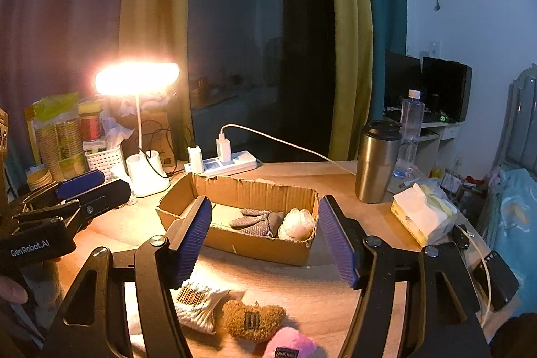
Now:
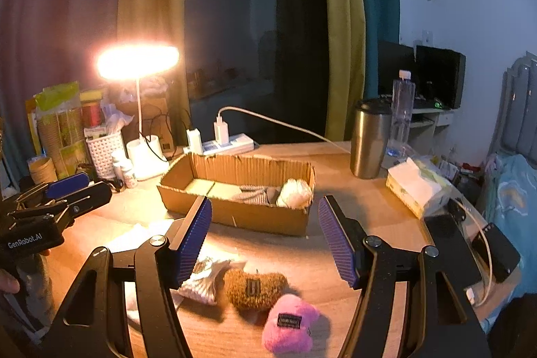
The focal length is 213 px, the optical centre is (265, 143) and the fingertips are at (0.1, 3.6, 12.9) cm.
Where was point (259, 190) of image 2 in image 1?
[261, 216]
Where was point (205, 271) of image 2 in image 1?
[204, 301]
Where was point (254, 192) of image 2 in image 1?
[256, 217]
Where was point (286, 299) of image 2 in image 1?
[284, 332]
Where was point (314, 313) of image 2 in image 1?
[311, 346]
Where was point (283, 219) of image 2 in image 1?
[284, 250]
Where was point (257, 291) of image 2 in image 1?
[256, 324]
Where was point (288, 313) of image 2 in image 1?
[286, 347]
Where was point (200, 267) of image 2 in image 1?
[199, 297]
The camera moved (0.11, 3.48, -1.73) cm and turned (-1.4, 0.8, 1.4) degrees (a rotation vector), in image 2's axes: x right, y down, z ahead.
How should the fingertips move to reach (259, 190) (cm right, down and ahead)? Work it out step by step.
Same point in image 1: (261, 216)
Lens distortion: too large to triangulate
Estimated depth ≈ 38.5 cm
Right of the camera ≈ -1.1 cm
Down from the camera ≈ 8.8 cm
Offset = (right, down, depth) - fingertips = (-1.1, 8.8, 38.5) - (0.1, 3.6, 12.9) = (-1.2, 5.2, 25.6) cm
Would the fingertips close on that exact spot? no
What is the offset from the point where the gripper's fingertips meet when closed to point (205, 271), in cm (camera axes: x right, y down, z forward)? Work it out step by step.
Same point in image 1: (204, 301)
Lens distortion: too large to triangulate
Estimated depth ≈ 22.1 cm
Right of the camera ≈ -7.4 cm
Down from the camera ≈ 15.9 cm
Offset = (right, down, depth) - fingertips = (-7.4, 15.9, 22.1) - (0.1, 3.6, 12.9) = (-7.5, 12.3, 9.2) cm
Would the fingertips close on that exact spot? no
